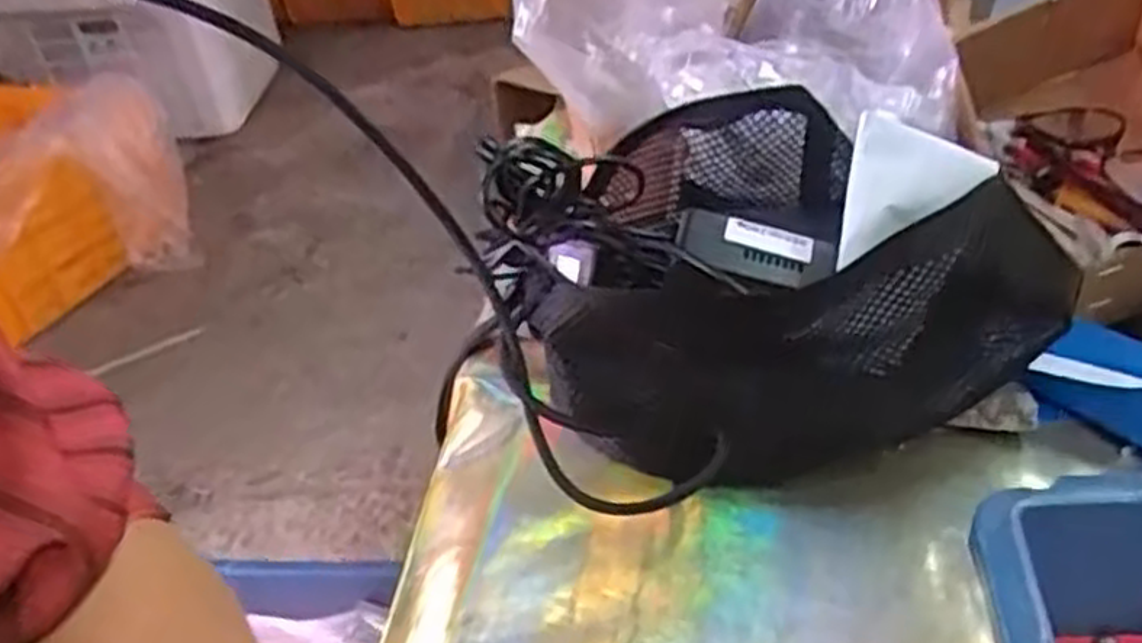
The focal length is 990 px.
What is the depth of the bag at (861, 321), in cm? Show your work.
Endpoints: (540, 294), (1078, 294)
Actual size ≈ 24.7 cm
Apparent size = 1078 − 540 = 538 px
Depth = focal length × actual size ÷ apparent size = 990 × 24.7 ÷ 538 = 45.5 cm
